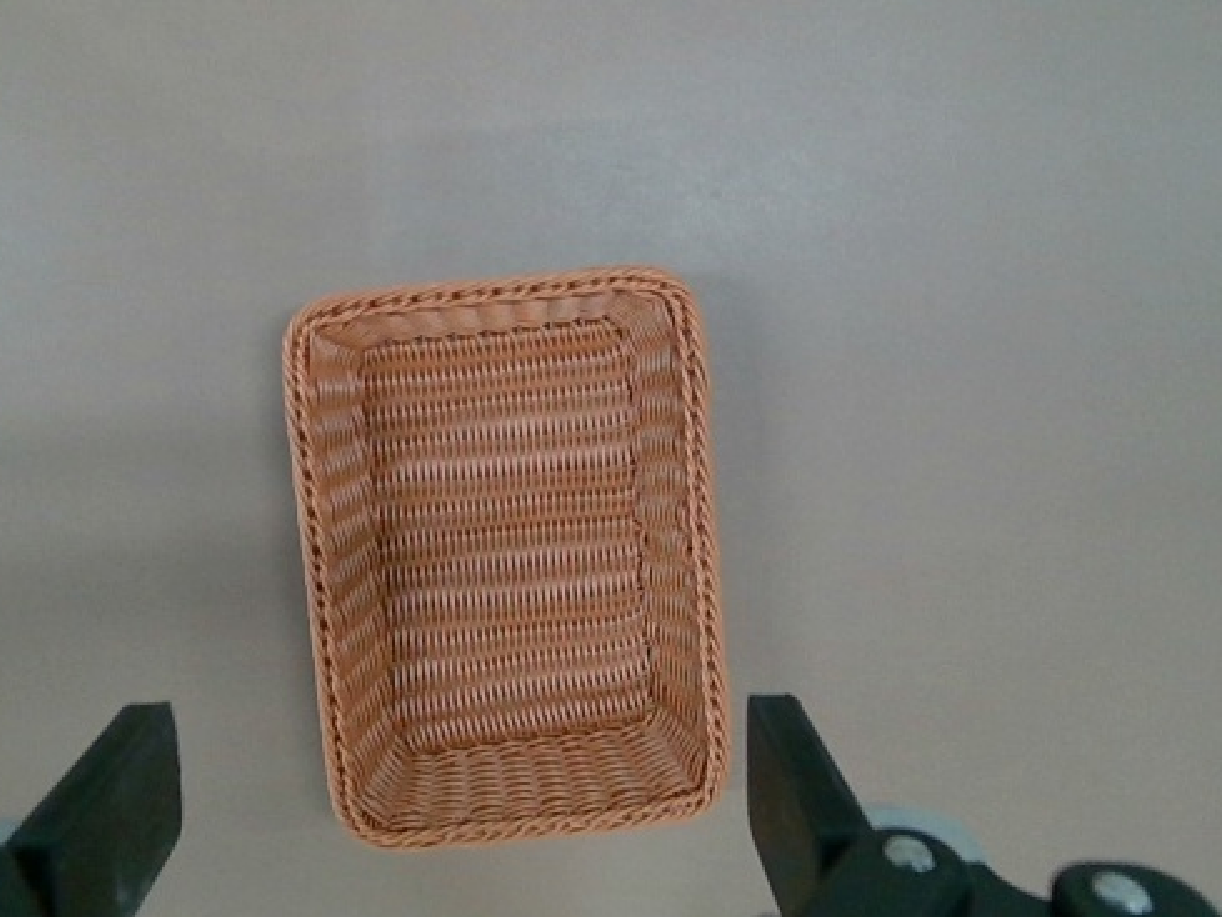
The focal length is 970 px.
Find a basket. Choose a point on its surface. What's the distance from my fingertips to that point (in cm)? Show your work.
Where the fingertips would meet: pixel (464, 715), depth ≈ 16.4 cm
Basket: pixel (503, 441), depth ≈ 62.4 cm
Forward = object depth − fingertip depth = 62.4 − 16.4 = 46.0 cm
Right of the fingertips ≈ -0.5 cm
Down from the fingertips ≈ -1.0 cm
Total distance = √(forward² + right² + down²) = √(46.0² + (-0.5)² + (-1.0)²) = 46.0 cm
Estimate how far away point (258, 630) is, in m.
0.64
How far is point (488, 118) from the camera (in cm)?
61.1
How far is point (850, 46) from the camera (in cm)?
60.9
